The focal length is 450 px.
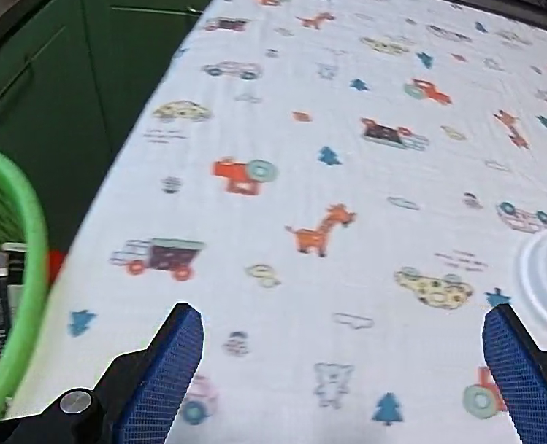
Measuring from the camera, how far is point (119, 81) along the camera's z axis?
2.733 ft

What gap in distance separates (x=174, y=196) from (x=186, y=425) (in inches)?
6.04

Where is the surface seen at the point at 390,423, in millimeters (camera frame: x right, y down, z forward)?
(60, 111, 222)

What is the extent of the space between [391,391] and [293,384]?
54mm

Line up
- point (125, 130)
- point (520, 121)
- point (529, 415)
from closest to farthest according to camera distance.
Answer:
point (529, 415) → point (520, 121) → point (125, 130)

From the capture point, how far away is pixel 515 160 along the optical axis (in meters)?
0.349

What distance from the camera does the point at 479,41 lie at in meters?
0.476

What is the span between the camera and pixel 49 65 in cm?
65.9

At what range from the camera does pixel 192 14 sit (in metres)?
0.696

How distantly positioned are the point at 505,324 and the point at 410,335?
0.537 feet

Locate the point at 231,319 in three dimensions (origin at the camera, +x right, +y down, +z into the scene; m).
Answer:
(-0.025, 0.056, 0.256)

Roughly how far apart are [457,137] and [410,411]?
24.1 centimetres

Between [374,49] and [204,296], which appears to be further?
[374,49]

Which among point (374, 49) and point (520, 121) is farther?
point (374, 49)

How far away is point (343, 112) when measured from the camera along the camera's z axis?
14.53 inches

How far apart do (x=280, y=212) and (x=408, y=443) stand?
168 mm

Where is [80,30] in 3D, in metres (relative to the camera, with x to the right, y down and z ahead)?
(-0.367, -0.340, 0.723)

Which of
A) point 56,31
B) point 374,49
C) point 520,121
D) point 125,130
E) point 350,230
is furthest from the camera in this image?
point 125,130

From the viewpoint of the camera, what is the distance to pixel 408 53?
0.439 meters

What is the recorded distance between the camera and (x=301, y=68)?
0.405 meters

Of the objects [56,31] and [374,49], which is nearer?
[374,49]

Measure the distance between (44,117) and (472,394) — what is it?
734 mm

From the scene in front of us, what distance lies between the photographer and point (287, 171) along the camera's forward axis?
1.067 feet
